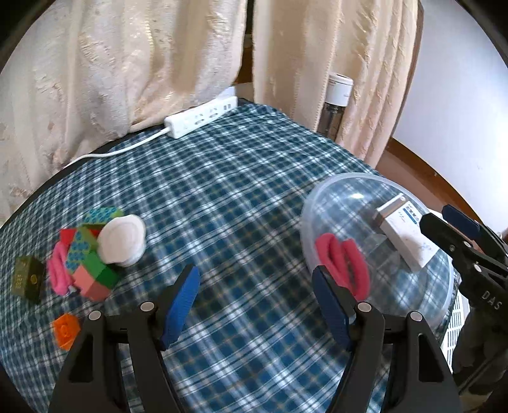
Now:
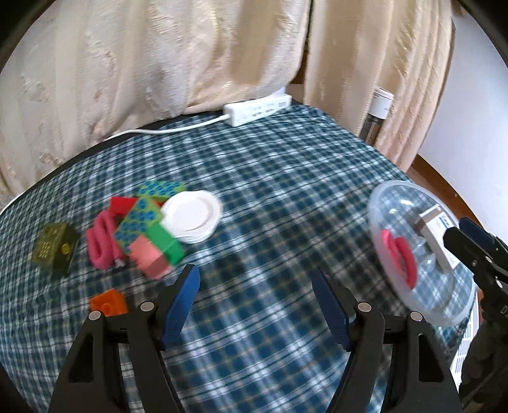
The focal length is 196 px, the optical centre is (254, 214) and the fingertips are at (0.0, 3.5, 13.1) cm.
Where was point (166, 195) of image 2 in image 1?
[104, 222]
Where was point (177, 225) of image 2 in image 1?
[109, 252]
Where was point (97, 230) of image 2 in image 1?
[54, 260]
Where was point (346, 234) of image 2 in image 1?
[279, 244]
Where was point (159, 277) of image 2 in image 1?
[102, 300]
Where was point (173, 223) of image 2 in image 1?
[105, 250]
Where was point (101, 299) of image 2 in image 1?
[60, 322]
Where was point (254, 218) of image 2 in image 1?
[179, 236]
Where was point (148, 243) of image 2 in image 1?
[86, 272]
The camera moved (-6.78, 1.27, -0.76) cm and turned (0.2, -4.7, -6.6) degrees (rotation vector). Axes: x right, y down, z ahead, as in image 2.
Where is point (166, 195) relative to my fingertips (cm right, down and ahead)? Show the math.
In image 1: (104, 222)
Lens distortion: too large to triangulate
Depth ≈ 21.9 cm
Right of the camera ≈ -10.5 cm
Down from the camera ≈ -2.3 cm
From the fingertips = (right, down, depth) - fingertips = (-10.5, -2.3, 21.9) - (0.0, 3.5, 13.1) = (-10.5, -5.8, 8.8) cm
Between the fingers? no
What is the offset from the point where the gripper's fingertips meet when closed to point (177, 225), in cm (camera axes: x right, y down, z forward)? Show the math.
In image 1: (109, 252)
Lens distortion: too large to triangulate
Depth ≈ 18.5 cm
Right of the camera ≈ -7.7 cm
Down from the camera ≈ 1.1 cm
From the fingertips = (right, down, depth) - fingertips = (-7.7, 1.1, 18.5) - (0.0, 3.5, 13.1) = (-7.7, -2.4, 5.4) cm
Between the fingers? no
